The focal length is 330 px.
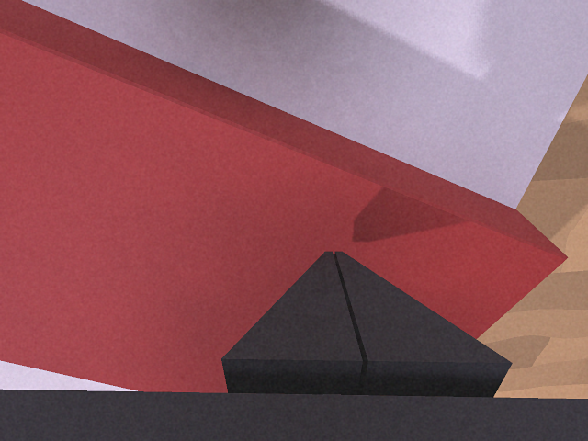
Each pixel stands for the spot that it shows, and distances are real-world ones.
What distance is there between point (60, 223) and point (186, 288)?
0.152 ft

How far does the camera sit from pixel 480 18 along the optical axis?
10.2 centimetres

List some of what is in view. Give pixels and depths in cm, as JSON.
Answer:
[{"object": "box", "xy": [204, 215], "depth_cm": 10.4}]

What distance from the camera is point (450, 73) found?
110mm

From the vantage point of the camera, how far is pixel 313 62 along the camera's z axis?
0.358 ft

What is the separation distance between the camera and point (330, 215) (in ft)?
0.34

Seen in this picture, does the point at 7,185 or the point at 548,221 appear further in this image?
the point at 548,221

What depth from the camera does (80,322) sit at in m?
0.13

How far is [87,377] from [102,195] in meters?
0.10

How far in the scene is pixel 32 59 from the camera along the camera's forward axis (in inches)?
3.14

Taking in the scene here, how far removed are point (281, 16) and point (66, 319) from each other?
13.9 cm

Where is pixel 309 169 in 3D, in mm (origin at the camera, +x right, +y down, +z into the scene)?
(4, -15, 95)

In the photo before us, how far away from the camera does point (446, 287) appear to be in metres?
0.12

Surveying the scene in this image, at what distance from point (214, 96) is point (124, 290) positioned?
0.08m

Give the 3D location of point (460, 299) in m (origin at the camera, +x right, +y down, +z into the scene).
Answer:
(0.062, 0.029, 0.122)

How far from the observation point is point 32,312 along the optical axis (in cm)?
13.0

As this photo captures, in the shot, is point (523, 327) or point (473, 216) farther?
point (523, 327)

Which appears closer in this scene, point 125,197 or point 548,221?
point 125,197
